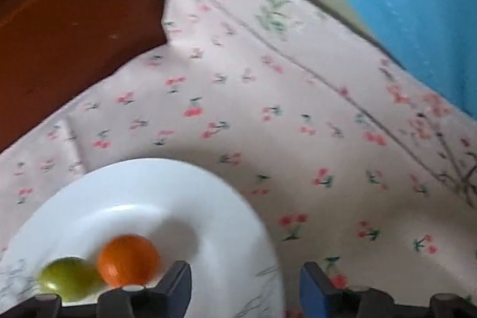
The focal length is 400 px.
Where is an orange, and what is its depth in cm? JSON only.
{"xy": [130, 260], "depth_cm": 19.2}
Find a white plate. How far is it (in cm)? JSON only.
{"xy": [193, 217], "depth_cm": 22.0}
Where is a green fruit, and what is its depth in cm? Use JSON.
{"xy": [70, 277], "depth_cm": 20.3}
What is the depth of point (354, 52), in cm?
14.6
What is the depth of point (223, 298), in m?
0.191
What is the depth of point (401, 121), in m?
0.150
